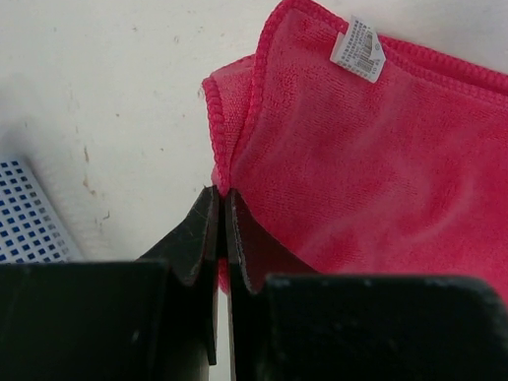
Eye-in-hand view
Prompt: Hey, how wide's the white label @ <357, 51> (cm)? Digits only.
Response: 3.0

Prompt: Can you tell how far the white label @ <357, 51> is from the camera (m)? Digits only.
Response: 0.214

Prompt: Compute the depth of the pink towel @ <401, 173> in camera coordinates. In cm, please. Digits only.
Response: 23.1

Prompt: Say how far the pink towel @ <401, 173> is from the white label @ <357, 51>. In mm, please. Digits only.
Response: 77

